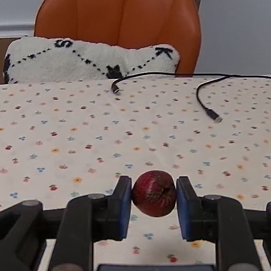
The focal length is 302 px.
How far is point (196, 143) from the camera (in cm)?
36.1
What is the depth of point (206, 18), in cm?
173.1
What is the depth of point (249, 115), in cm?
44.8
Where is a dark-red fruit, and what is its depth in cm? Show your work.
Position in the image: (154, 192)
Opposite edges: (154, 170), (154, 217)
Size in the image = 217 - 170 = 47 px
True size ≈ 2.3 cm
Depth = focal length * true size / size in the image = 302 * 2.3 / 47 = 14.8 cm
